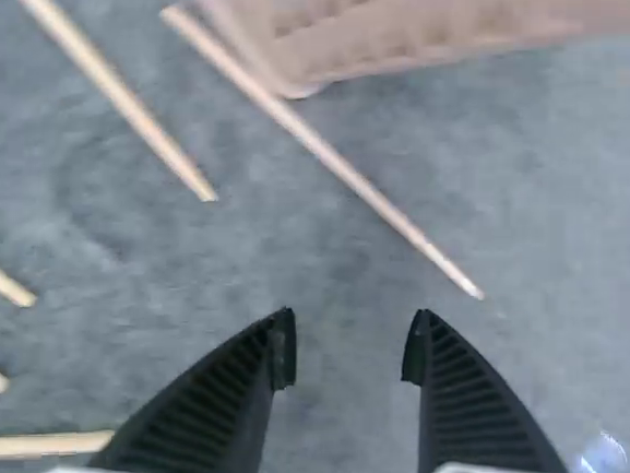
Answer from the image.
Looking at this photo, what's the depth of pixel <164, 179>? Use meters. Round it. 0.18
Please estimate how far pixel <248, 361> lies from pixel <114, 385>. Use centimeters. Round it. 9
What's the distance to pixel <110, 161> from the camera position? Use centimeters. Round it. 17
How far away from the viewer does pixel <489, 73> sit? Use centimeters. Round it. 26
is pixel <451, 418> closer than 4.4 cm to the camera No.
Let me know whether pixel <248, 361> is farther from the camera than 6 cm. Yes.
